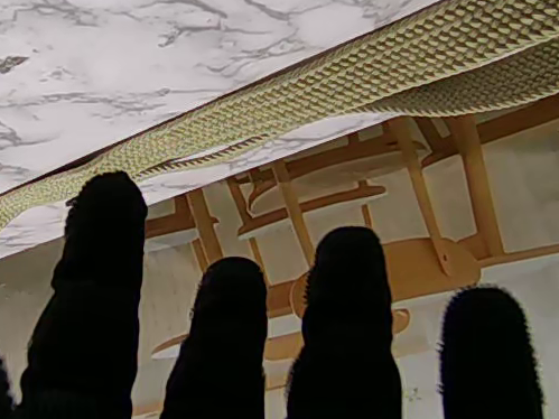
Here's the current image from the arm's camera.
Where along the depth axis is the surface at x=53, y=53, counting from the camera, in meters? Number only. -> 0.226
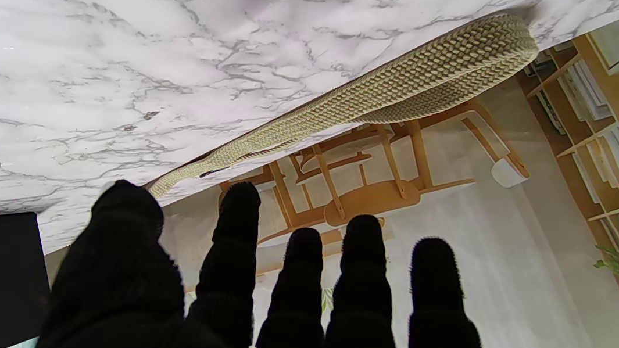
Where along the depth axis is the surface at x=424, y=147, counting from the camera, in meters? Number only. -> 0.606
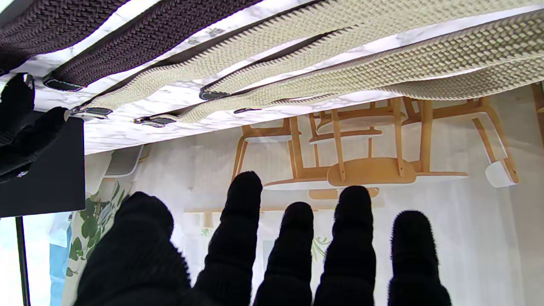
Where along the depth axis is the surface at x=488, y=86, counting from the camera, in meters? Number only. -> 0.290
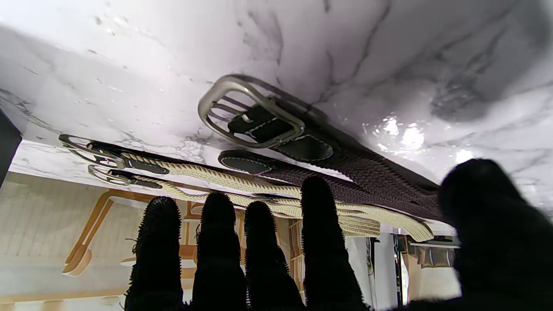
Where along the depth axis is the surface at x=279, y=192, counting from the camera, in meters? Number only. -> 0.259
